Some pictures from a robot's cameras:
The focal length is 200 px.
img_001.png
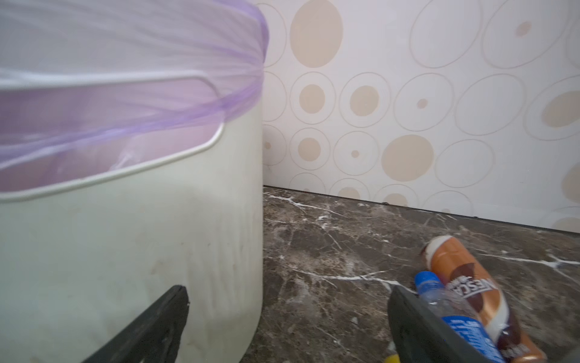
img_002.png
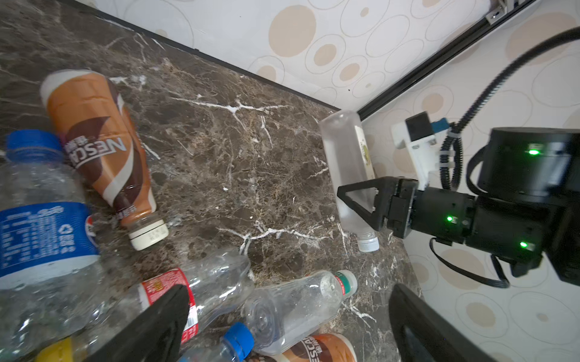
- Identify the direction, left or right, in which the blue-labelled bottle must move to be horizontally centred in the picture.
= right
